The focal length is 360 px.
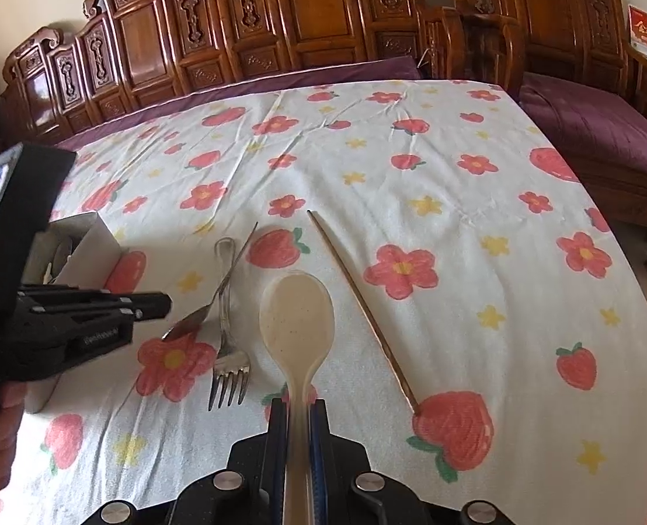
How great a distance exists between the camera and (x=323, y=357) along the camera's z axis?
132mm

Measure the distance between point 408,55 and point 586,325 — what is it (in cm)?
114.1

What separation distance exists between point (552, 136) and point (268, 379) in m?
0.758

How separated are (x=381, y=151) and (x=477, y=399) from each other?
295 millimetres

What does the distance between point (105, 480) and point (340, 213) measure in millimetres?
286

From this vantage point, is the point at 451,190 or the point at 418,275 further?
the point at 451,190

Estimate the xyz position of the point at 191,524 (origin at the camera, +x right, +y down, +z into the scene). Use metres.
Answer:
(-0.026, 0.052, 0.054)

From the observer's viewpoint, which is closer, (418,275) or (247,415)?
(247,415)

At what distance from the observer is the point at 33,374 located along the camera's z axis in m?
0.106

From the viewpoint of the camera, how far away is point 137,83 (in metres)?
1.220

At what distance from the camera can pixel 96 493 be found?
6.53 inches

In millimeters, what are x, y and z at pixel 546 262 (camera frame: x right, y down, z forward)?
(180, -7, 251)

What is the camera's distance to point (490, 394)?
18.6cm

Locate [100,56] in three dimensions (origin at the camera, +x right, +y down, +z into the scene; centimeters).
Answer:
(-91.7, -95.0, 115.4)

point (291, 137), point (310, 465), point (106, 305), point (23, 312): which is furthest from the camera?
point (291, 137)

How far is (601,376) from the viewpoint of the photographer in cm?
17.7

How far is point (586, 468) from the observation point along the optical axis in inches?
5.54

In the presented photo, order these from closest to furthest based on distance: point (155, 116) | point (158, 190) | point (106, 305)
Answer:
point (106, 305), point (158, 190), point (155, 116)

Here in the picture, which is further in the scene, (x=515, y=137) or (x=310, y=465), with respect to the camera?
(x=515, y=137)

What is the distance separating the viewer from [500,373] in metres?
0.195

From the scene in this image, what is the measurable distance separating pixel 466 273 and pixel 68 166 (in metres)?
0.256

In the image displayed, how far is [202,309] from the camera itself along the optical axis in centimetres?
26.6

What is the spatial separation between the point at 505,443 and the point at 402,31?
123.8cm
